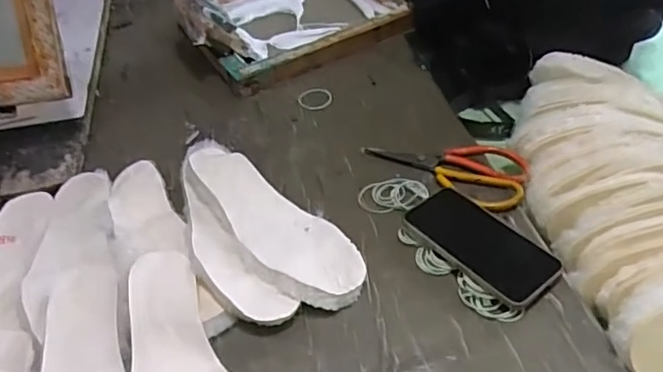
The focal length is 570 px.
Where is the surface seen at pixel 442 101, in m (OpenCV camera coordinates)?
(0.152, -0.115, 0.782)

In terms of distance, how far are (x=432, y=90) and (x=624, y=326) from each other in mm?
425

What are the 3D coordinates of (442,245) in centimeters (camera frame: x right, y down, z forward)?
(11.3, 6.1, 58.2)

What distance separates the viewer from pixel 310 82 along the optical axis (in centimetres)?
86.1

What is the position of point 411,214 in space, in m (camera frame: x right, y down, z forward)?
(0.086, 0.031, 0.612)

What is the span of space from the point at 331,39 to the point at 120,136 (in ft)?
1.154

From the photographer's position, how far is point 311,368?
51.1 centimetres

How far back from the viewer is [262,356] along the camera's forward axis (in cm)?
52.2

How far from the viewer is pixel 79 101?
817 mm

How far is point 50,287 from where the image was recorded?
1.839 ft

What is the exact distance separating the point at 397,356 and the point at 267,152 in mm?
330

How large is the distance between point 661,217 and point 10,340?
62.5 centimetres

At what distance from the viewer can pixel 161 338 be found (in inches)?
20.21

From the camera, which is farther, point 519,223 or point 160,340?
point 519,223

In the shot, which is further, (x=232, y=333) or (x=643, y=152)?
(x=643, y=152)

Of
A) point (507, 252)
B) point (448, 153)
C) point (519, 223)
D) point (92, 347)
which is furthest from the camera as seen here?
point (448, 153)

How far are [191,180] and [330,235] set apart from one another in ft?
0.611

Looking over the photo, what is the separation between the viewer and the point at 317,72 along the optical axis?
34.45 inches

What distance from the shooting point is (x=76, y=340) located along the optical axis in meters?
0.509

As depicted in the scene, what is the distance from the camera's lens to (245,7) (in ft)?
3.346

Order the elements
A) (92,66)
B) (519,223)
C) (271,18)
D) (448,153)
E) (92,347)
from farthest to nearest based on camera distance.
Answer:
(271,18), (92,66), (448,153), (519,223), (92,347)

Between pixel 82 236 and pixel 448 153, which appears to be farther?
pixel 448 153

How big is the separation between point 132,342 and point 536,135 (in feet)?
1.640
